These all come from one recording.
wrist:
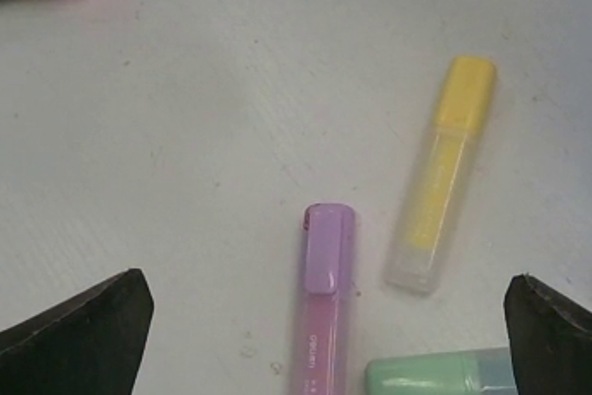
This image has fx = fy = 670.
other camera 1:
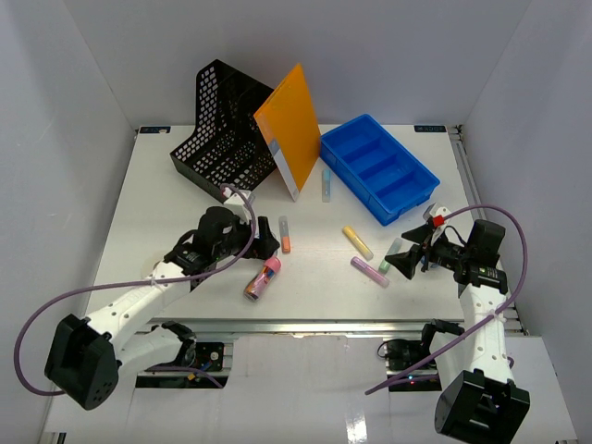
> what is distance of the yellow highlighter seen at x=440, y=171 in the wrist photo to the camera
Approx. 12.0 inches.
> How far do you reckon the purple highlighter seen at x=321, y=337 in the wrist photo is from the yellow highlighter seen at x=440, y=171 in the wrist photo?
Approx. 3.6 inches.
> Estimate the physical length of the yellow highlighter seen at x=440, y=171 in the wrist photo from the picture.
Approx. 4.6 inches.
